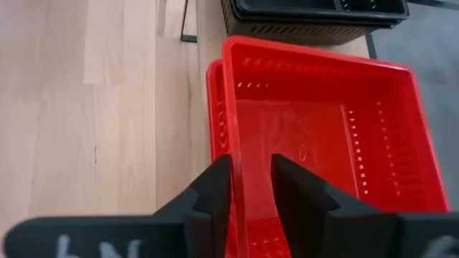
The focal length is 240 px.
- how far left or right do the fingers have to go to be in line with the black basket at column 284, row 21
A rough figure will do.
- Probably 3 centimeters to the right.
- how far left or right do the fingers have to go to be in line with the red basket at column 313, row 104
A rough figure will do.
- Probably 6 centimeters to the right.
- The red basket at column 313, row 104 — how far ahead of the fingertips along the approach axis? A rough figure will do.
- 10 centimeters forward.
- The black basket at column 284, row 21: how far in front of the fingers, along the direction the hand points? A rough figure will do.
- Around 11 centimeters forward.
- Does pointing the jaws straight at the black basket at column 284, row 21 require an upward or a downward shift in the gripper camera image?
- Camera frame says up.
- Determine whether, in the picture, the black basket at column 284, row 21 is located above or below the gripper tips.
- In the picture, the black basket at column 284, row 21 is above the gripper tips.
